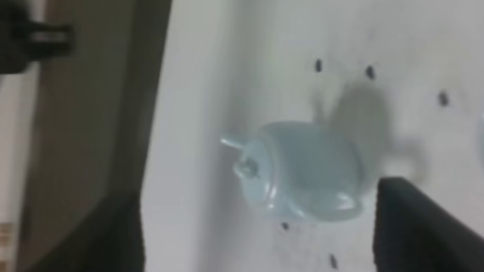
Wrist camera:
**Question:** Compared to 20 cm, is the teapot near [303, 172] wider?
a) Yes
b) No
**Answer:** b

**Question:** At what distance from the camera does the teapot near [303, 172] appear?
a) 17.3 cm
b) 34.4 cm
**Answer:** b

